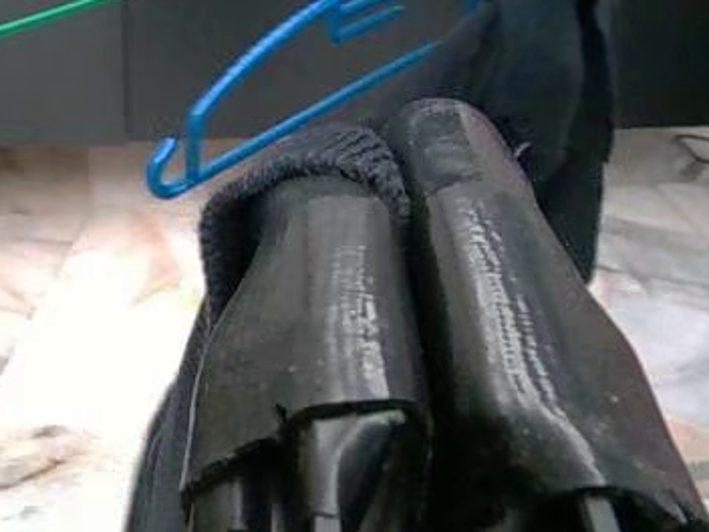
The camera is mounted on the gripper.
**Question:** From where this photo was taken, how far away is the surface at column 146, row 238? Use a full sentence.
**Answer:** The range from the camera to the surface at column 146, row 238 is 54.5in.

**Question:** how far behind the surface at column 276, row 158, depth-wise, is the surface at column 73, row 474? Use a full sentence.
**Answer:** Taking the surface at column 276, row 158 as the reference, the surface at column 73, row 474 is farther away by 36.4in.

**Question:** quick check: the surface at column 37, row 343 or the surface at column 266, row 172 closer to cam? Use a full sentence.
**Answer:** In the depth comparison of the surface at column 37, row 343 and the surface at column 266, row 172, the closer one is the surface at column 266, row 172.

**Question:** I need to know if the surface at column 65, row 373 is closer than 30in to the camera. Answer yes or no.
**Answer:** No.

**Question:** What's the camera depth reading for the surface at column 707, row 468? Use a full sentence.
**Answer:** The distance between the lens and the surface at column 707, row 468 is 45.2in.

